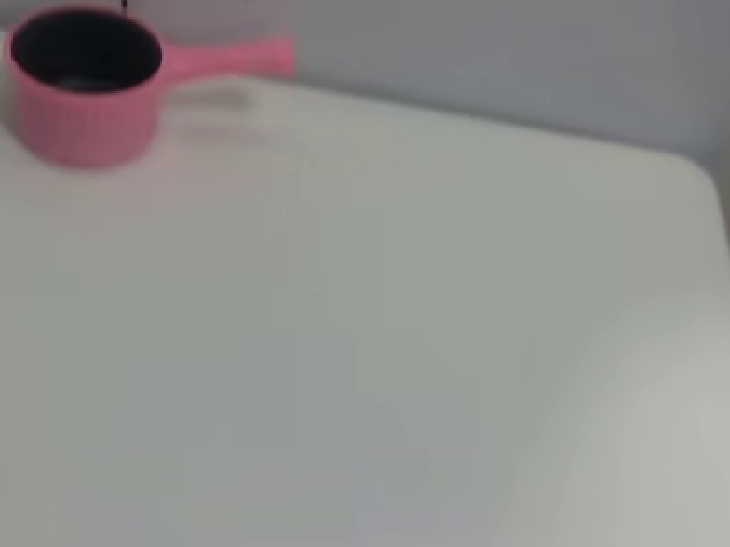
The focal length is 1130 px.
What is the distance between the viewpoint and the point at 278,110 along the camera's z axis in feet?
2.381

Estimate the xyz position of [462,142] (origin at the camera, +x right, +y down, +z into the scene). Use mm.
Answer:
(64, -86, 741)

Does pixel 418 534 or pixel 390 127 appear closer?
pixel 418 534

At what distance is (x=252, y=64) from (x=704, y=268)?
30.3 centimetres

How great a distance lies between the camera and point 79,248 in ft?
2.017

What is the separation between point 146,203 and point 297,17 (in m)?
0.155

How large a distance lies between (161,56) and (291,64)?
0.273 ft

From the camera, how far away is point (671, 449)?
599 millimetres

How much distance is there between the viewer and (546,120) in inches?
29.54

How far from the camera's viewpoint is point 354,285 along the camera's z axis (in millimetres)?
635

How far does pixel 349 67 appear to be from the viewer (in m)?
0.732

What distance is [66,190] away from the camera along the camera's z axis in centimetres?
64.2

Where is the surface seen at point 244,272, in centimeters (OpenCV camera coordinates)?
(-6.6, -0.1, 62.6)

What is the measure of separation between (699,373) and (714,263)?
0.316ft

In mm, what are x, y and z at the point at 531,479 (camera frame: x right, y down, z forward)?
(84, 103, 568)

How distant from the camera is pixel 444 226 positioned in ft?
2.246

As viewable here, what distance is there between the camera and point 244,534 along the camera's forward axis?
0.516 metres

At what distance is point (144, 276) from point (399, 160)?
0.190 meters

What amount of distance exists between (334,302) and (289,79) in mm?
187

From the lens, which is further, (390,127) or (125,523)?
(390,127)
